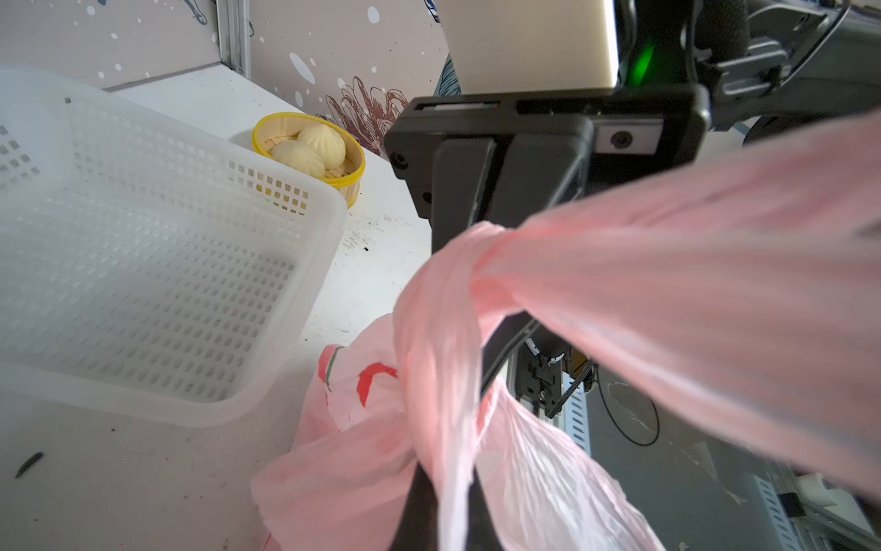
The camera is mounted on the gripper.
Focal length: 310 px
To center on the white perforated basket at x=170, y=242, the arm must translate left.
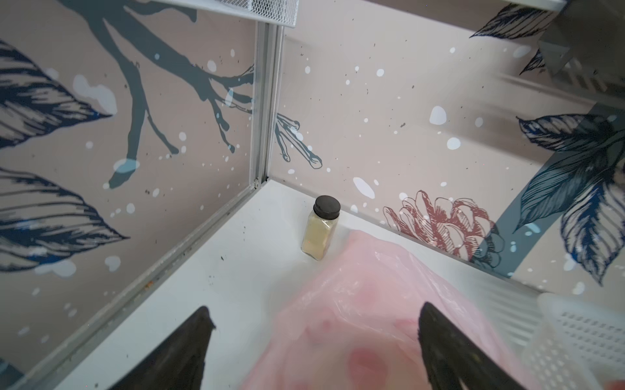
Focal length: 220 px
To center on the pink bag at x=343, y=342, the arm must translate right.
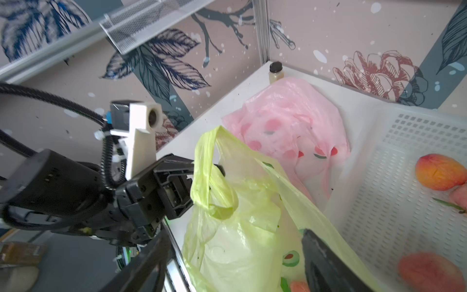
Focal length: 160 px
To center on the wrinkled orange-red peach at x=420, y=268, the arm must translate right.
